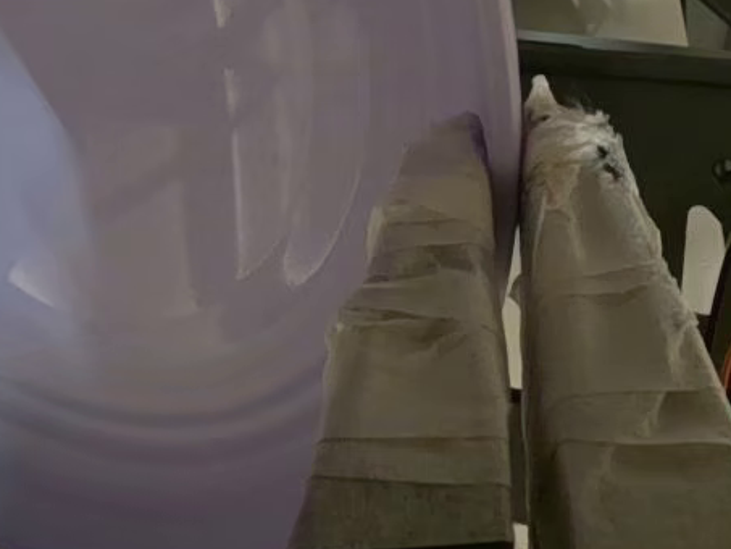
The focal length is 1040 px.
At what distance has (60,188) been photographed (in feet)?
0.708

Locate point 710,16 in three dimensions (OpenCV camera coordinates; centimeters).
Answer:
(16.5, -12.2, 47.9)

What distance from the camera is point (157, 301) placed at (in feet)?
0.695

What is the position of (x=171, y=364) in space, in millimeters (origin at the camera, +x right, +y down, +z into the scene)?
(-38, 17, 211)

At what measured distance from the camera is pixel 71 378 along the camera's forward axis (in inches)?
8.57

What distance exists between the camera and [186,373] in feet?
0.687

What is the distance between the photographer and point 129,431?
8.32 inches

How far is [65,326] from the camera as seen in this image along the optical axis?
8.62 inches

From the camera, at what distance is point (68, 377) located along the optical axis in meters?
0.218

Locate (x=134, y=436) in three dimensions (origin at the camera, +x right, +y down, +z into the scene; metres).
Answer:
(-0.045, 0.031, 0.211)

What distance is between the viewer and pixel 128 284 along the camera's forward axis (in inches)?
8.44

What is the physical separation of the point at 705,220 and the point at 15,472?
17.1 centimetres

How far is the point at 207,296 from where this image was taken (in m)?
0.206
